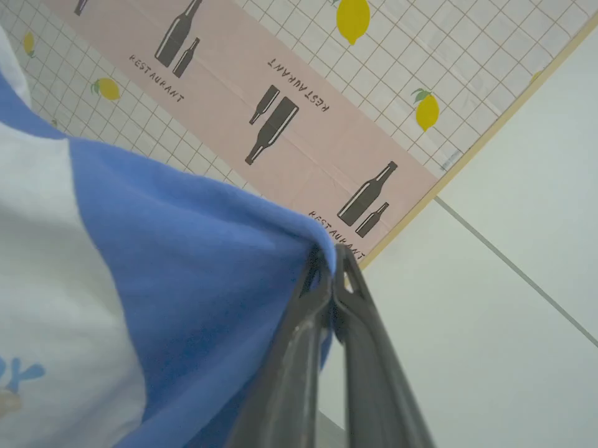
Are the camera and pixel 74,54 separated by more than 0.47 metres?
Yes.
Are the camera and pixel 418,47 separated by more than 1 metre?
No.
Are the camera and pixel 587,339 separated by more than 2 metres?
No.
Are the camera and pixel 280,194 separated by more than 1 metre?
No.
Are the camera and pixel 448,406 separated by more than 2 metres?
No.
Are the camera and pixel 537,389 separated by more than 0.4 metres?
Yes.
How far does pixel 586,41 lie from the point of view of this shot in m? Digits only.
0.701
